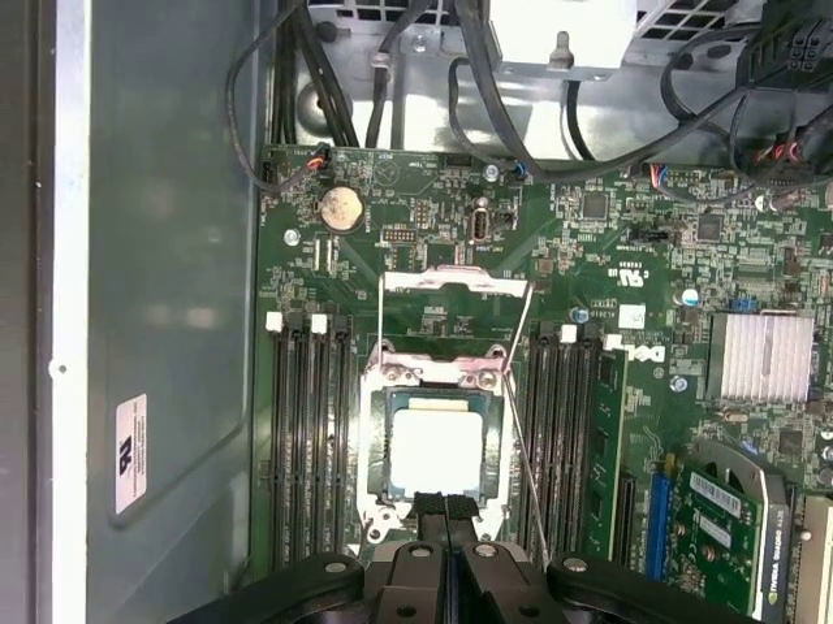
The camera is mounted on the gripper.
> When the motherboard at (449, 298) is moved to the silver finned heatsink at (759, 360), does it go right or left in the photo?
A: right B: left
A
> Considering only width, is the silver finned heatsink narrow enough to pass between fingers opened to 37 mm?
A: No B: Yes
A
